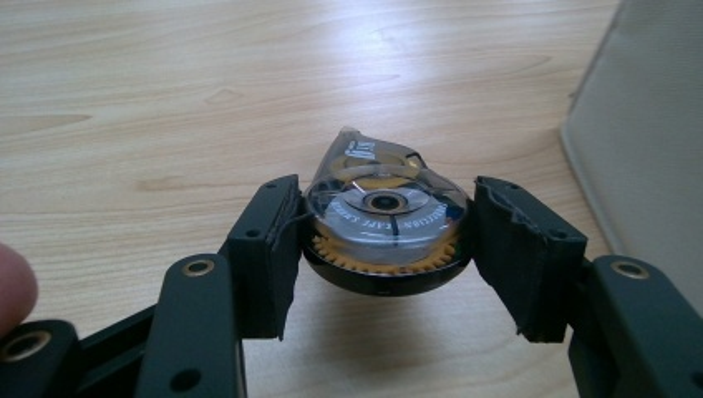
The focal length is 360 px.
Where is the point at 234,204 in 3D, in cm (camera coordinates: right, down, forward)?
(-5.3, 0.2, 16.4)

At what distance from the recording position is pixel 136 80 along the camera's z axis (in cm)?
21.1

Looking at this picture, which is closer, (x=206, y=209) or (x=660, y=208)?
(x=660, y=208)

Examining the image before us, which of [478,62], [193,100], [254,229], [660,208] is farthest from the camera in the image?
[478,62]

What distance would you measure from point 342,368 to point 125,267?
0.097m

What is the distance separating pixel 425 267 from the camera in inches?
3.32

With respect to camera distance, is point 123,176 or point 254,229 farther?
point 123,176

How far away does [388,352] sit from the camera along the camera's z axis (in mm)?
130

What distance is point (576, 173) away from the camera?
0.173 m

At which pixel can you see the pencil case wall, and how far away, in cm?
(647,123), 12.8 cm

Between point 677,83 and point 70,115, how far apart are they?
27.0 centimetres

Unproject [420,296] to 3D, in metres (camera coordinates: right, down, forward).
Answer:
(0.027, 0.038, 0.141)

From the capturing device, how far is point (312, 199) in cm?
9.3

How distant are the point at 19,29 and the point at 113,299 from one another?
0.222 metres

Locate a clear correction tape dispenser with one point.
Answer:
(382, 223)

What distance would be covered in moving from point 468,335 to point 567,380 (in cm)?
3.6

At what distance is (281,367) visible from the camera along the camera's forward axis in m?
0.127

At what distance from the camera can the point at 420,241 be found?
3.33 inches

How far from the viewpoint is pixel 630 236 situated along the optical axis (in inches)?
5.61
